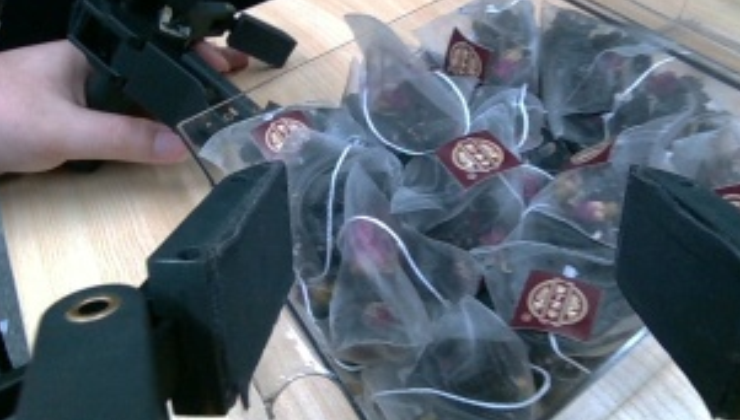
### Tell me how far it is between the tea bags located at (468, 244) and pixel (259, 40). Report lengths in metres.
~0.243 m

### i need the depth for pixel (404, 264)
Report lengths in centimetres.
~14.6 cm

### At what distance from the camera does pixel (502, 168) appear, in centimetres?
~15.5 cm

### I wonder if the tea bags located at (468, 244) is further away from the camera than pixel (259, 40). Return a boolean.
false

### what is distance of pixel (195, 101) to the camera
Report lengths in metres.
~0.259 m

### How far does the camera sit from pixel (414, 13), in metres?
~0.209 m

